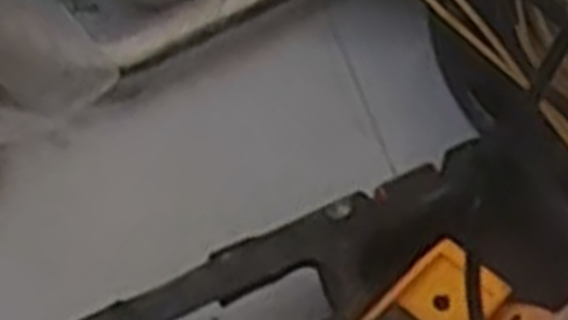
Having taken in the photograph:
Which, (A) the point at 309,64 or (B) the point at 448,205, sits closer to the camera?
(B) the point at 448,205

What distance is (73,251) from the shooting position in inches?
27.80

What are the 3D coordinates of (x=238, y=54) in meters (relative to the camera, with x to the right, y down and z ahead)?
(-0.025, -0.059, 0.724)

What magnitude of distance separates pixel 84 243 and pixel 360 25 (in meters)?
0.210

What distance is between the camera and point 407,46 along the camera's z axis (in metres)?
0.823

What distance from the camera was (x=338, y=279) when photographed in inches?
23.58

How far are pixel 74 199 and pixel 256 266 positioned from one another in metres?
0.139

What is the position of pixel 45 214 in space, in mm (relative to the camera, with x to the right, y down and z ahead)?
(-123, 28, 680)

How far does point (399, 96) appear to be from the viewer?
0.827 metres

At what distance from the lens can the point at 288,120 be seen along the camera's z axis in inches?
30.51

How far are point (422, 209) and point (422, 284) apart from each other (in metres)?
0.046

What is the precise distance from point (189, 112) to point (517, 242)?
204 mm

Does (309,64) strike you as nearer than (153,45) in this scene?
No

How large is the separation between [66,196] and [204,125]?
0.089 m

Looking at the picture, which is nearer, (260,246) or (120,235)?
(260,246)

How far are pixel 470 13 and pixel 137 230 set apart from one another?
22.4cm

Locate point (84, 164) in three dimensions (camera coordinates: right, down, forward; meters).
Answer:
(-0.103, 0.002, 0.678)

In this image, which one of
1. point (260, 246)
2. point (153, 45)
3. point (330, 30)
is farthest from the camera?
point (330, 30)

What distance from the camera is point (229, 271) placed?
1.923 ft

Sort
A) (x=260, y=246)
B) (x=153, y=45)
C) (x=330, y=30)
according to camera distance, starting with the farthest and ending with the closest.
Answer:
1. (x=330, y=30)
2. (x=153, y=45)
3. (x=260, y=246)

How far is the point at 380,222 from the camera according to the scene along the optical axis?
60.5cm

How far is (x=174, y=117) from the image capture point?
0.709m

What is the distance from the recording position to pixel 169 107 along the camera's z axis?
705 mm
